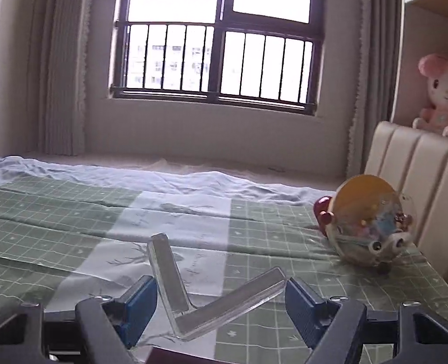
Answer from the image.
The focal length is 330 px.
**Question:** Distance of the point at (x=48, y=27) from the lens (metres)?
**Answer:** In this image, the depth of the point at (x=48, y=27) is roughly 1.865 metres.

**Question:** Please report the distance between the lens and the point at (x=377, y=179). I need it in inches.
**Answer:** The point at (x=377, y=179) has a depth from the camera of 30.2 inches.

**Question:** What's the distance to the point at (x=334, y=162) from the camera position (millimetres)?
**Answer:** The point at (x=334, y=162) lies at roughly 2123 millimetres from the camera.

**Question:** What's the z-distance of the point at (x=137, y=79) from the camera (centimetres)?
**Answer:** The point at (x=137, y=79) appears at a camera distance of 212.7 centimetres.

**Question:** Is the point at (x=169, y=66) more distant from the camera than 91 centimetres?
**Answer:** yes

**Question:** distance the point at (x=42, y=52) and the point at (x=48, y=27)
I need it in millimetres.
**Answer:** In the real scene, the point at (x=42, y=52) and the point at (x=48, y=27) are separated by 181 millimetres, point to point.

